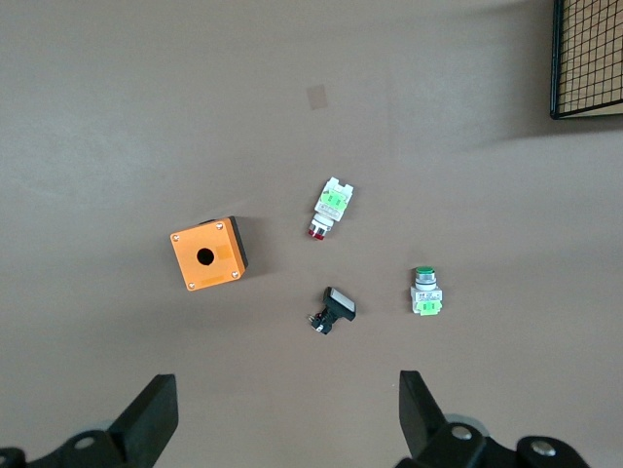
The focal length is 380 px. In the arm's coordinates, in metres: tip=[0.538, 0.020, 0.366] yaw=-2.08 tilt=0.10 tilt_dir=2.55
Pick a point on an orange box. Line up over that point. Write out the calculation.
Orange box: pixel (208, 249)
Going straight down, the gripper lands at: (309, 234)
Error right in the picture ≈ -0.124 m
Error up in the picture ≈ -0.005 m
Picture right, in the arm's axes = (cos(yaw), sin(yaw)) = (cos(-2.08), sin(-2.08)) = (-0.487, -0.873)
Picture up, in the arm's axes = (-sin(yaw), cos(yaw)) = (0.873, -0.487)
Move = error right × picture right + error up × picture up = -0.124 × (-0.487, -0.873) + (-0.005) × (0.873, -0.487) = (0.056, 0.111) m
Target = tip + move = (0.538, 0.020) + (0.056, 0.111) = (0.594, 0.131) m
Length of the move = √(0.056² + 0.111²) = 0.124 m
Already lined up (within 0.02 m)? 0.124 ≥ 0.02, so no
